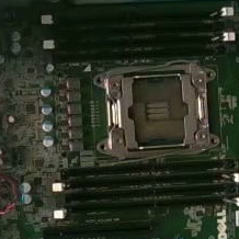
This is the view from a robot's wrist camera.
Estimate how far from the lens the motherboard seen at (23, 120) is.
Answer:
About 35.3 centimeters
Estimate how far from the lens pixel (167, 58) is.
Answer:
About 36.5 centimeters
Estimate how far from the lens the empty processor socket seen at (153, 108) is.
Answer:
About 36.4 centimeters
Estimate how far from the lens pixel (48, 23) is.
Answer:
About 34.1 centimeters
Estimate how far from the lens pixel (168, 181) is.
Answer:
About 36.7 centimeters
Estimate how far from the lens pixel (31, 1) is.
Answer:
About 32.8 centimeters
